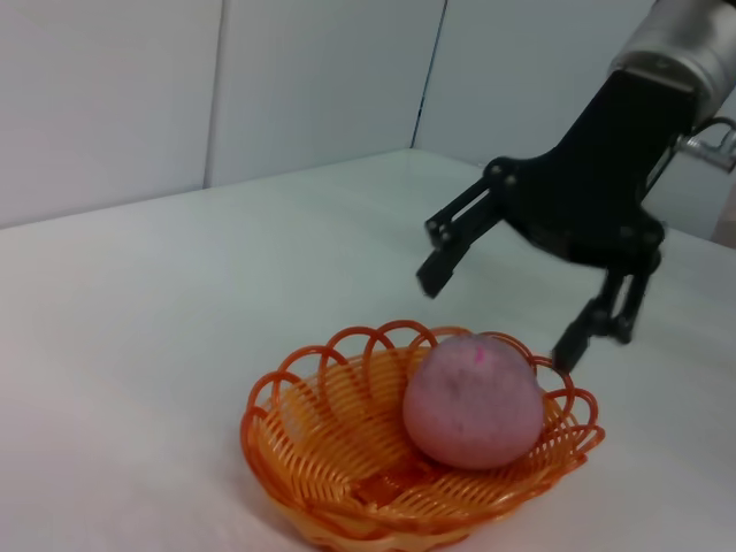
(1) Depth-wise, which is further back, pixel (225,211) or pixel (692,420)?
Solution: Pixel (225,211)
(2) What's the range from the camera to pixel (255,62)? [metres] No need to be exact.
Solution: Roughly 0.59 m
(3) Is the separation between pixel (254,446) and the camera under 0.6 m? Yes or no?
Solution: Yes
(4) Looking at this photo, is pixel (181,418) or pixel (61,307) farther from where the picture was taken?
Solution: Pixel (61,307)
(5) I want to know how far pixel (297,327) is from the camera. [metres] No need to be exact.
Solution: Roughly 0.42 m
